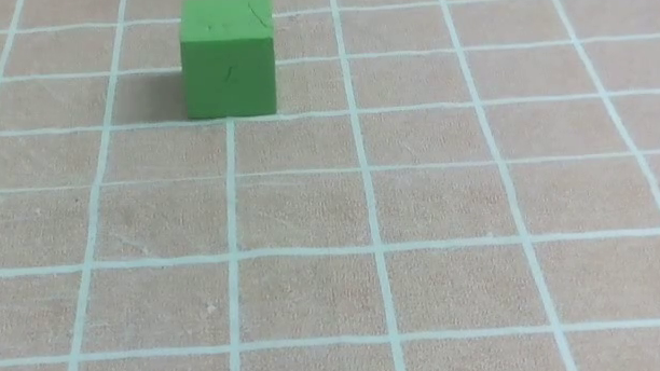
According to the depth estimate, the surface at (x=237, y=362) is twenty-nine centimetres from the camera.
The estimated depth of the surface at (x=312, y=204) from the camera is thirty-four centimetres.
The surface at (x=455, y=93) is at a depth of thirty-nine centimetres.
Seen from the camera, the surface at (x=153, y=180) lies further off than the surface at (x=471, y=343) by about six centimetres.
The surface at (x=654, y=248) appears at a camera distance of thirty-two centimetres.
